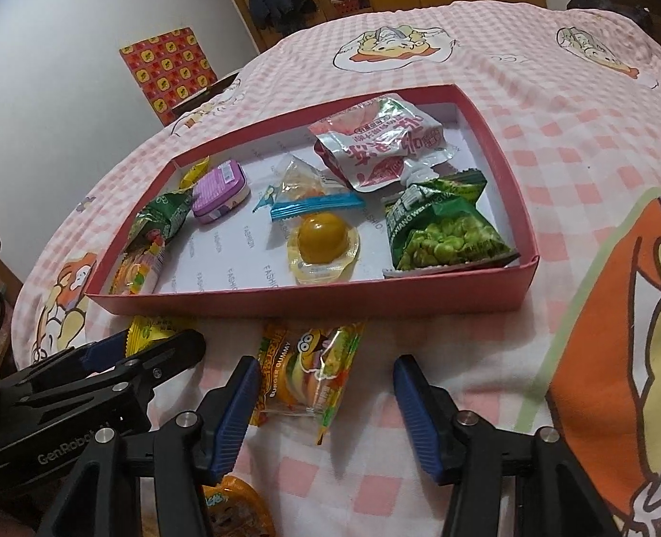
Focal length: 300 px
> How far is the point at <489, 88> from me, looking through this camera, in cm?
25.6
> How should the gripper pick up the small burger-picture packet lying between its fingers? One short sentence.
Close gently on both sides of the packet so the contents don't get crushed.
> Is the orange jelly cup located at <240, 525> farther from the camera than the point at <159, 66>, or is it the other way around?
point at <159, 66>
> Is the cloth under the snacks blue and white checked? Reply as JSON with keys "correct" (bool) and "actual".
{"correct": false, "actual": "pink and white checked, with cartoon prints"}
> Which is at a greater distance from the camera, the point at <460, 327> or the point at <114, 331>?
point at <114, 331>
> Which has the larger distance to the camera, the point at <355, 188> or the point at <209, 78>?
point at <209, 78>
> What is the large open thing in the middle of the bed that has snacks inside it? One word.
Box
